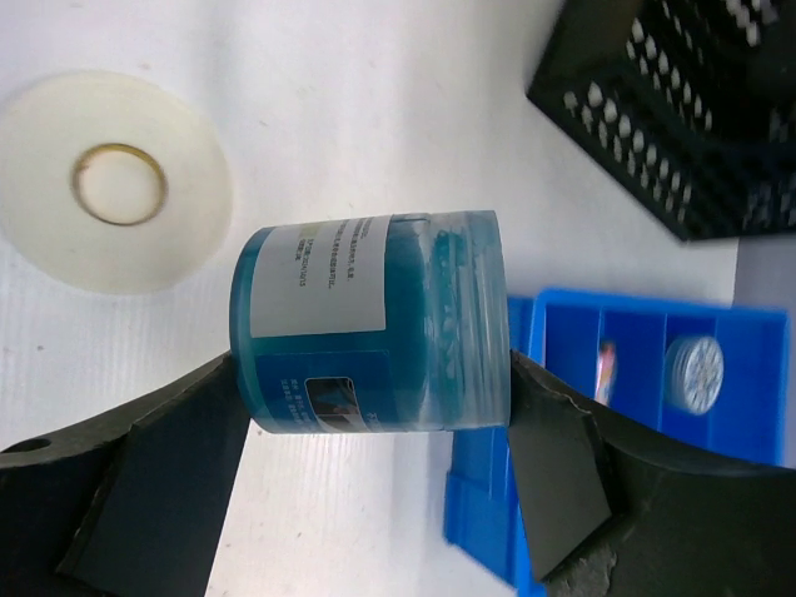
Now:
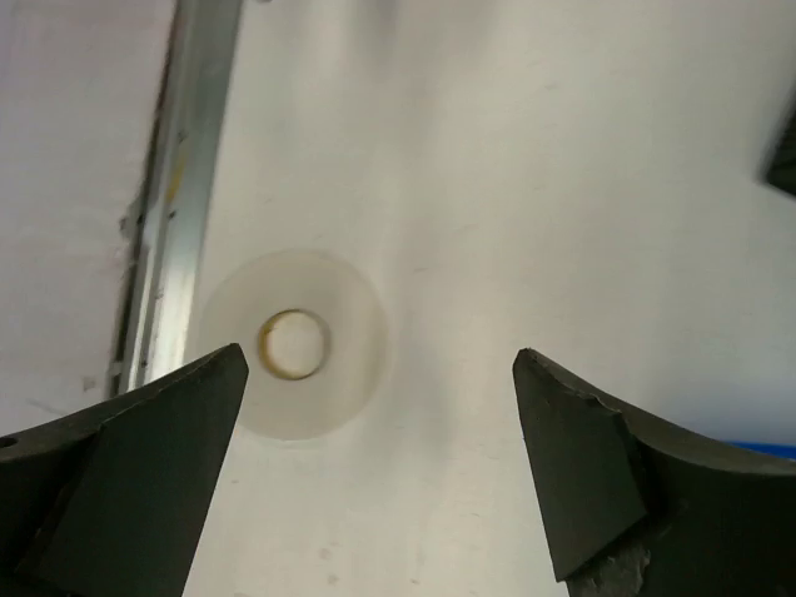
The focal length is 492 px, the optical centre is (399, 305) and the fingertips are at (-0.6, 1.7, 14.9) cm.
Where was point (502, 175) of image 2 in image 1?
[339, 45]
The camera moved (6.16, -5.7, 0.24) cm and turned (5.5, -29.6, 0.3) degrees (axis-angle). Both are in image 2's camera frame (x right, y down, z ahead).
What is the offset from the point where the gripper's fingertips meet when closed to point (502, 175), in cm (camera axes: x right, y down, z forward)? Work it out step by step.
Match in image 1: (339, 45)
Lens distortion: small
Without the rotation = (339, 45) rotated by (-5.5, 29.6, -0.3) degrees = (600, 87)
Parallax in x = 600 - 502 = 98 px
Pixels from centre = 600 - 399 = 201 px
Depth = (focal length * move right - pixels from centre * move ahead) / parallax = (492 * 6.16 - 201 * 0.24) / 98 = (3030.72 - 48.24) / 98 = 2982.48 / 98 = 30.4 cm
Right of the camera = (x - centre x) * depth / focal length = (502 - 399) * 30.4 / 492 = 6.4 cm
Down from the camera = (y - centre y) * depth / focal length = (175 - 305) * 30.4 / 492 = -8.0 cm
From the fingertips = (right, down, depth) - fingertips = (6.4, -8.0, 30.4) - (-0.6, 1.7, 14.9) = (7.0, -9.7, 15.5) cm
Between the fingers? no
